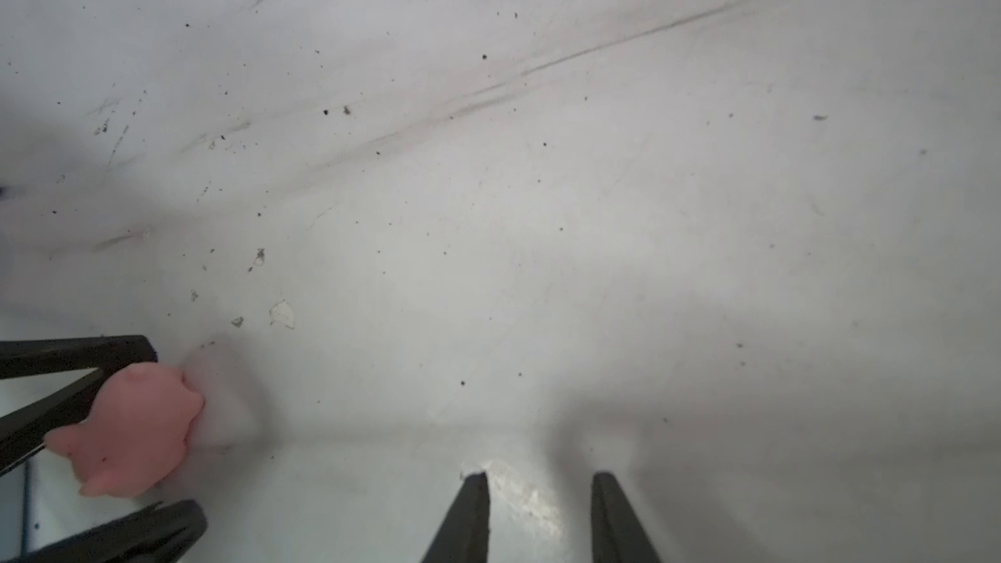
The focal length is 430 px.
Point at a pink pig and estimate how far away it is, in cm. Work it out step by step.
Position in the image: (123, 449)
Endpoints: (98, 392), (166, 475)
Apparent span = sqrt((166 - 98)**2 + (475 - 392)**2) = 107 px
Actual span ~ 3.6 cm
Depth = focal length * actual span / apparent span = 430 * 3.6 / 107 = 14.5 cm
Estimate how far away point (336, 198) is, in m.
0.153
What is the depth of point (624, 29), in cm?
12.2
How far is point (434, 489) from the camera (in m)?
0.126
